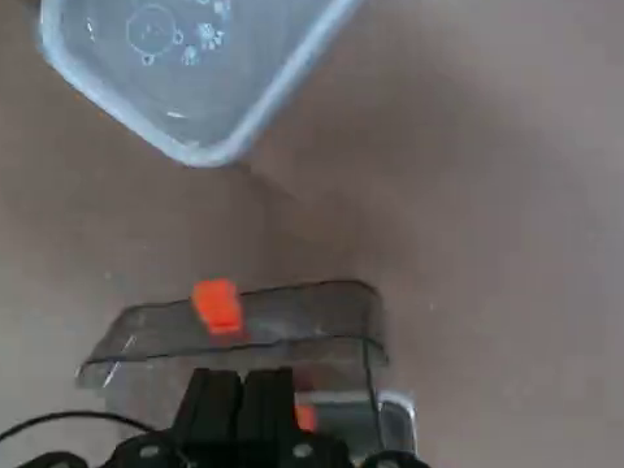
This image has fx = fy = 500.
Prompt: What depth does the camera see the point at (363, 7) at, in centimetres? Format: JSON
Response: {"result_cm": 21.4}

Prompt: Depth of the point at (518, 330) from the viewer, in centimetres? Format: JSON
Response: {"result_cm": 28.6}

Prompt: Next, the distance between the point at (213, 178) and the point at (195, 155). Report lengths in centimetres. Format: JSON
Response: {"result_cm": 1.6}

Prompt: please estimate depth for the point at (213, 178)
Report lengths in centimetres. Format: JSON
Response: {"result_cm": 25.9}

Prompt: how far apart the point at (363, 7) and the point at (589, 425)
Report lengths in centimetres. Format: JSON
Response: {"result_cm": 27.6}

